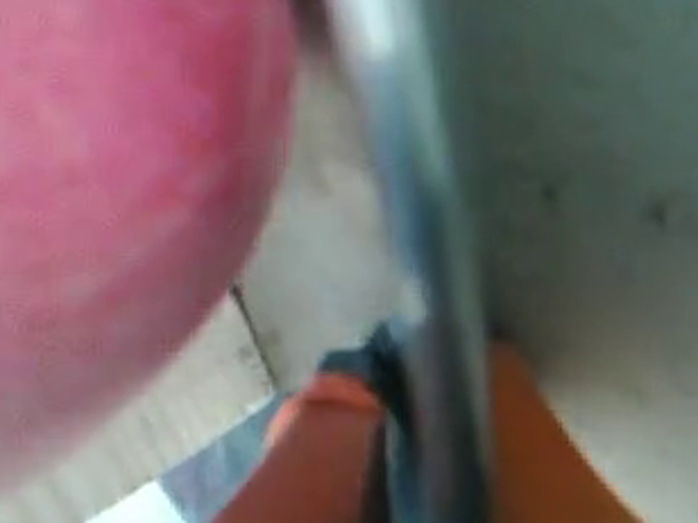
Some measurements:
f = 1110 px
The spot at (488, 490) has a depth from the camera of 9.0 centimetres.
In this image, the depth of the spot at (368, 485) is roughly 9.1 centimetres.
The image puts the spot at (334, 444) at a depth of 9.5 centimetres.
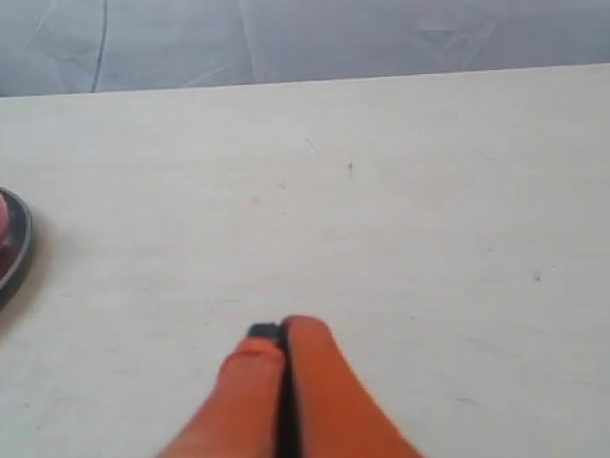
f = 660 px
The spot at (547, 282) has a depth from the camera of 38.8 centimetres.
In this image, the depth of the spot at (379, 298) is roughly 39.4 centimetres.
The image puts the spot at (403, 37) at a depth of 69.1 centimetres.
